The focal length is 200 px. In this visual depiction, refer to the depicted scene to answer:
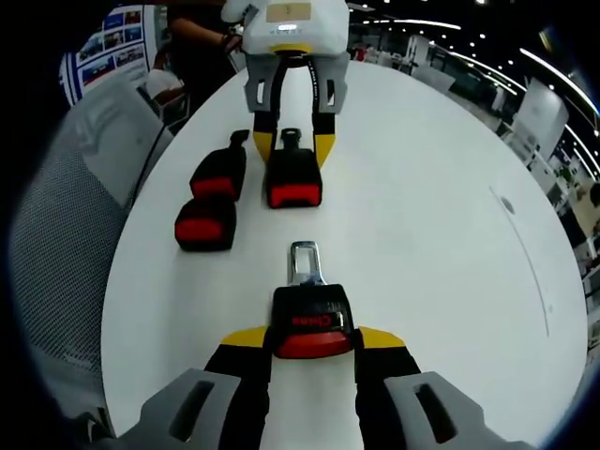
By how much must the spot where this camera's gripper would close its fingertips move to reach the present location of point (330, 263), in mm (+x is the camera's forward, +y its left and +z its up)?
(40, -16, 36)

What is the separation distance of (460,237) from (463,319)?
100mm

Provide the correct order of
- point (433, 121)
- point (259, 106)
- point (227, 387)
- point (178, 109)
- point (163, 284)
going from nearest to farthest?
point (227, 387) → point (163, 284) → point (259, 106) → point (433, 121) → point (178, 109)

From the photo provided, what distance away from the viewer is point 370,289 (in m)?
0.15

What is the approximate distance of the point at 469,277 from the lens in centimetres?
16.0

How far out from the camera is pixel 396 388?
0.05 metres

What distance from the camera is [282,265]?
0.16m

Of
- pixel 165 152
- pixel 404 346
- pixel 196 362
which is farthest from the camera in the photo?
pixel 165 152

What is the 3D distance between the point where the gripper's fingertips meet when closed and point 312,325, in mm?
23

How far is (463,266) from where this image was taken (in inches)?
6.57

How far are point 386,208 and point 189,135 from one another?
0.35 m

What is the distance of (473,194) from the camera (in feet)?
0.79

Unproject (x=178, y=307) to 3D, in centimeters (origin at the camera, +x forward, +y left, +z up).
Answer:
(13.5, 10.9, -6.2)

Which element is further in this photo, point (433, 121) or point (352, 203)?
point (433, 121)

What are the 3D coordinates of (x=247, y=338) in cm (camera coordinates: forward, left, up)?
(8.6, 2.9, -5.2)

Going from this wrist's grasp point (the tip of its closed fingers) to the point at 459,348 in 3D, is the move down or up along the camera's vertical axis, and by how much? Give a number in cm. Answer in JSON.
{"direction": "down", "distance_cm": 4.4}

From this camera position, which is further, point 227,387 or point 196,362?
point 196,362

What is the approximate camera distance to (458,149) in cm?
32.6

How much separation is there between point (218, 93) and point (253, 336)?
0.64 m

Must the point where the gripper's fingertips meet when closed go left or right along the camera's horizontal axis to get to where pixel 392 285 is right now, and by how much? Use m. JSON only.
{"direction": "right", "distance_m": 0.069}

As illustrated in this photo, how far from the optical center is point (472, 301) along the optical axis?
14.5 cm

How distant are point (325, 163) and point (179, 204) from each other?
186 mm

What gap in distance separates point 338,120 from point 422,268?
11.51 inches

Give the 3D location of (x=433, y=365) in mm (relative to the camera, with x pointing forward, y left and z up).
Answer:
(115, -106, -111)

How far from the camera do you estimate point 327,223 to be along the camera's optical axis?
7.44 inches

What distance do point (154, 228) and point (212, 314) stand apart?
12.7cm
